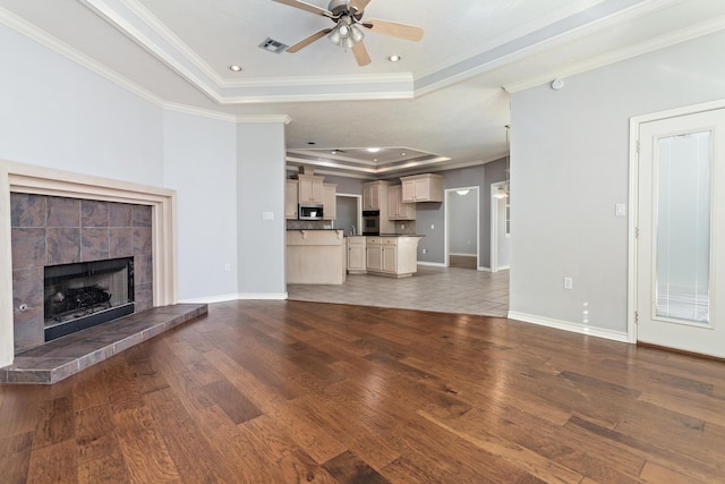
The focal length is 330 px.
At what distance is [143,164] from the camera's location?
3.87 m

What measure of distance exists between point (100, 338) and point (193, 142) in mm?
2697

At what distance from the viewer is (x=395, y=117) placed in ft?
15.6

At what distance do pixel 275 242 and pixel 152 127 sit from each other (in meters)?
2.09

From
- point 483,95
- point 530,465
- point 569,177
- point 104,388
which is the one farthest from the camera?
point 483,95

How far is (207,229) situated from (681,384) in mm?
5040

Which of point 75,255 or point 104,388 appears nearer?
point 104,388

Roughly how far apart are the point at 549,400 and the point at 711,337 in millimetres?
1787

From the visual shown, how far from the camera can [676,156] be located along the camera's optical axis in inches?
110

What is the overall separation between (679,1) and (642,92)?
732 mm

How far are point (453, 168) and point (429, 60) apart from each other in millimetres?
5455

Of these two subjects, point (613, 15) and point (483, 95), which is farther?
point (483, 95)

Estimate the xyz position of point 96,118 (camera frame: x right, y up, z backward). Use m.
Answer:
(-2.64, 1.23, -3.26)

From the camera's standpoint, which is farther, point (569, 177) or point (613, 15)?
point (569, 177)

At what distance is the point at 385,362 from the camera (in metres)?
2.56

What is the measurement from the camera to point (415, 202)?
363 inches

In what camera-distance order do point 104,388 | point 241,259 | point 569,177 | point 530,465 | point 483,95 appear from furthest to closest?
point 241,259 > point 483,95 > point 569,177 > point 104,388 > point 530,465

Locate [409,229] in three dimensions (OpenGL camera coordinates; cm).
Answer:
(141, 37, -985)

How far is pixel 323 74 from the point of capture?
392cm

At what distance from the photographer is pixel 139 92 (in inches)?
149

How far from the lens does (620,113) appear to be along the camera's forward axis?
302 cm

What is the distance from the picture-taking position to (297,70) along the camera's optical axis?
3828mm

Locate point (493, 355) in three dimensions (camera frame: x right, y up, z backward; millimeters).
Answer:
(1075, -931, -2697)
